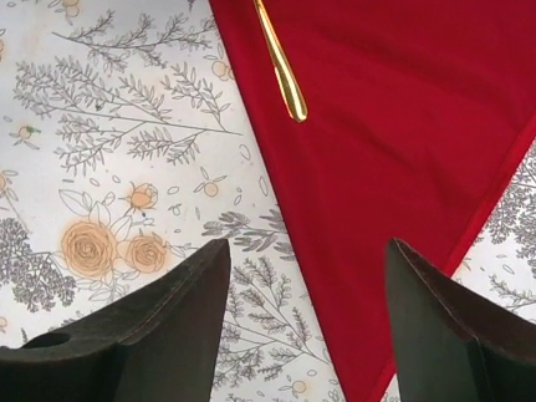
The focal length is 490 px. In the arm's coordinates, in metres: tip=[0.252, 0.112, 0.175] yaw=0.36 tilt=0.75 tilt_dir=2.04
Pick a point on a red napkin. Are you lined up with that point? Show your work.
Red napkin: at (438, 11)
Going straight down, the gripper lands at: (336, 185)
Error right in the picture ≈ 0.061 m
Error up in the picture ≈ 0.104 m
Picture right, in the arm's axes = (cos(yaw), sin(yaw)) = (cos(0.36), sin(0.36)) = (0.936, 0.352)
Picture up, in the arm's axes = (-sin(yaw), cos(yaw)) = (-0.352, 0.936)
Move = error right * picture right + error up * picture up = 0.061 * (0.936, 0.352) + 0.104 * (-0.352, 0.936) = (0.020, 0.119) m
Target = tip + move = (0.252, 0.112) + (0.020, 0.119) = (0.272, 0.231) m
Distance to move = sqrt(0.020^2 + 0.119^2) = 0.121 m
Lined up (within 0.02 m)? 0.121 >= 0.02, so no
